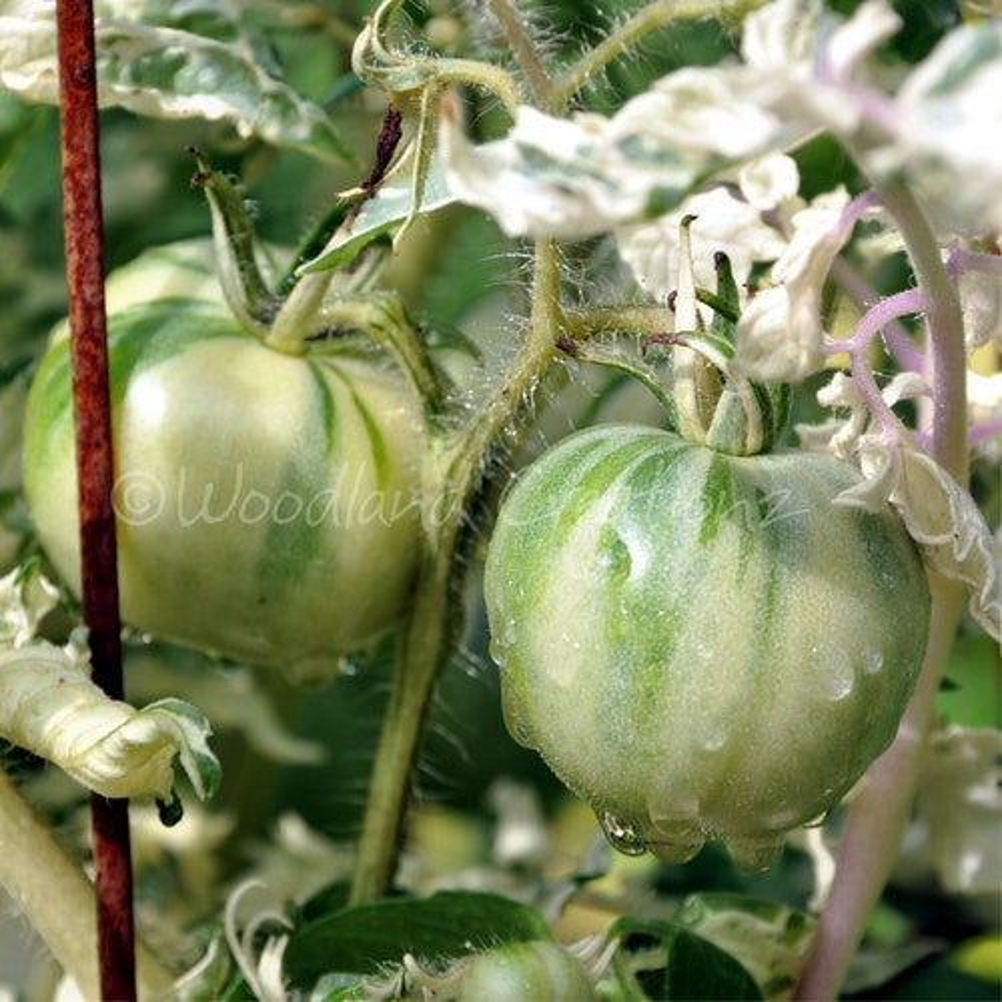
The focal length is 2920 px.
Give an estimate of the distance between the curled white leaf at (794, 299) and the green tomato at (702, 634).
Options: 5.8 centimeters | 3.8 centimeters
3.8 centimeters
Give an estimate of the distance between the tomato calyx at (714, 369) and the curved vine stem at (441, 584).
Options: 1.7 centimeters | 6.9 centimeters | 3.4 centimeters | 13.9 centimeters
6.9 centimeters
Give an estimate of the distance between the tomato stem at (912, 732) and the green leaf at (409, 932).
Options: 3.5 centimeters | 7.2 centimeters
7.2 centimeters
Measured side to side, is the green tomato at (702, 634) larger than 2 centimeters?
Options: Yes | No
Yes
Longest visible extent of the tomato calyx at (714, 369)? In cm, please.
2.8 centimeters
